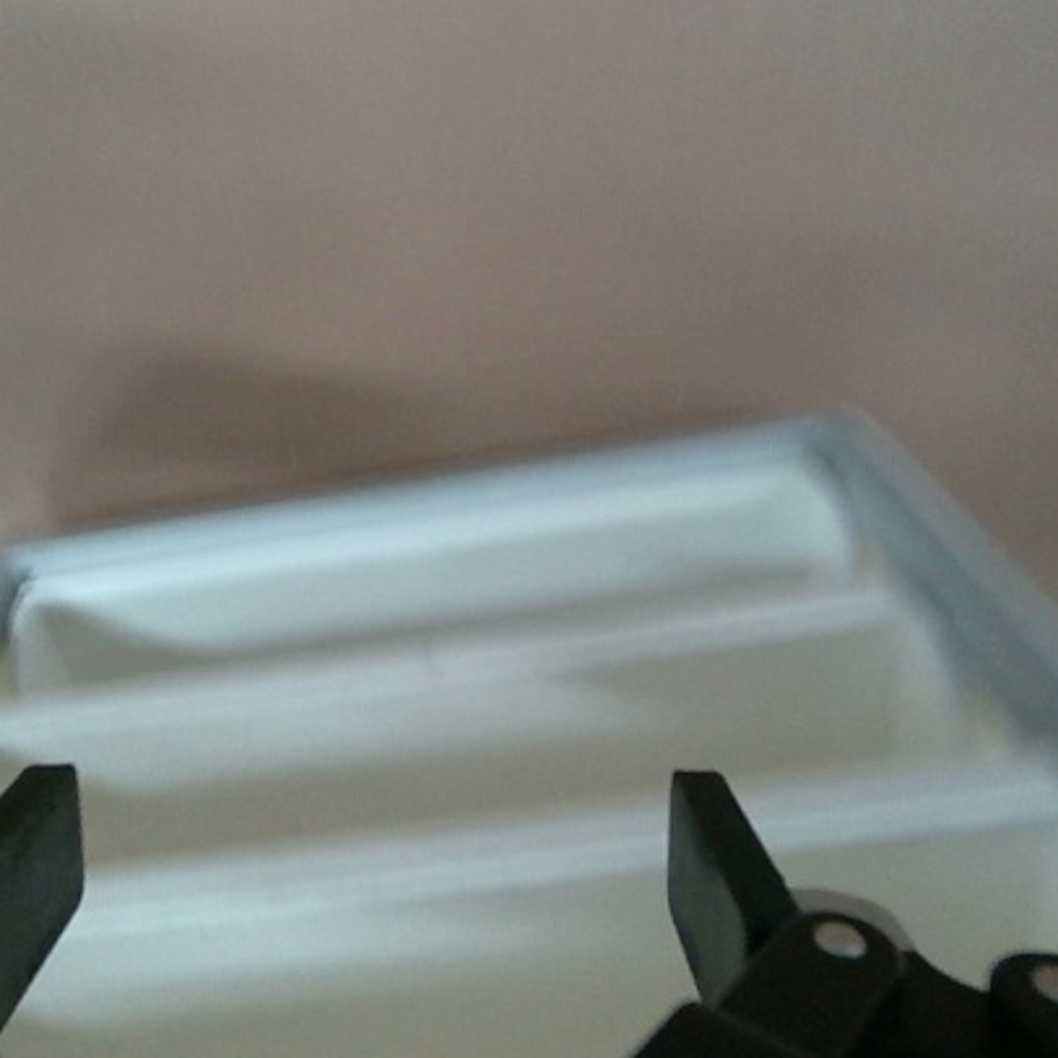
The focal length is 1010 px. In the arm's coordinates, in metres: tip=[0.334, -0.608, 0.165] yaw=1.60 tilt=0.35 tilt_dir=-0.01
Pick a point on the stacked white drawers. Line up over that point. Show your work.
Stacked white drawers: at (456, 710)
Spot straight below the gripper: (409, 412)
Gap right in the image ≈ 0.013 m
Gap up in the image ≈ -0.040 m
Image right, in the arm's axes = (cos(yaw), sin(yaw)) = (cos(1.60), sin(1.60)) = (-0.029, 1.000)
Image up, in the arm's axes = (-sin(yaw), cos(yaw)) = (-1.000, -0.029)
Move = gap right * image right + gap up * image up = 0.013 * (-0.029, 1.000) + (-0.040) * (-1.000, -0.029) = (0.040, 0.014) m
Goal = tip + move = (0.334, -0.608) + (0.040, 0.014) = (0.374, -0.594) m
Distance to move = sqrt(0.040^2 + 0.014^2) = 0.042 m
Already lined up (within 0.02 m)? 0.042 >= 0.02, so no
